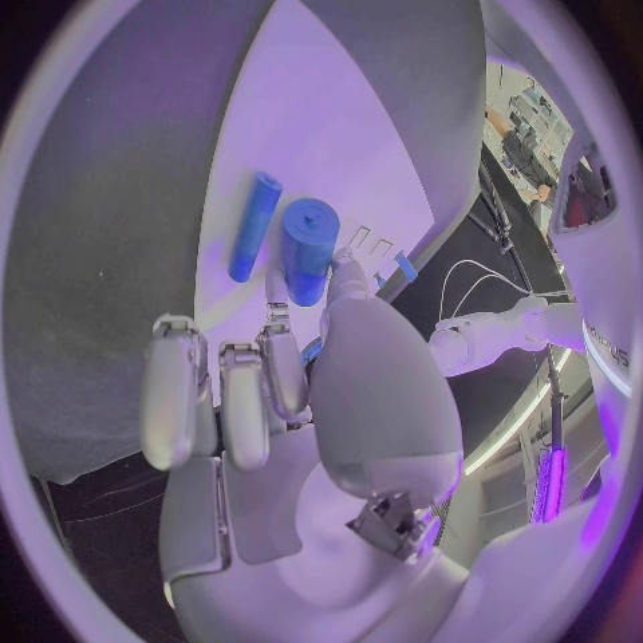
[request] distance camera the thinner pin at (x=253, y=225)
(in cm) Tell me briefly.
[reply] Close to 7.9 cm.
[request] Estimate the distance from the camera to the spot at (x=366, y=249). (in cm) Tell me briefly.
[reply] Close to 17.1 cm.
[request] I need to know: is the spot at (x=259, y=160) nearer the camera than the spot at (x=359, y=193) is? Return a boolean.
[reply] true
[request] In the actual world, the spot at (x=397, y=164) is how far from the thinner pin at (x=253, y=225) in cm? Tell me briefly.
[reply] I'd say 12.9 cm.
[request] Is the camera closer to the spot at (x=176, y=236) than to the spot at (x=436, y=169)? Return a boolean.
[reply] true
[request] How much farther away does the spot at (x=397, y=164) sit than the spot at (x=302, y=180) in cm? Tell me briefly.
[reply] The spot at (x=397, y=164) is farther by 3.1 cm.
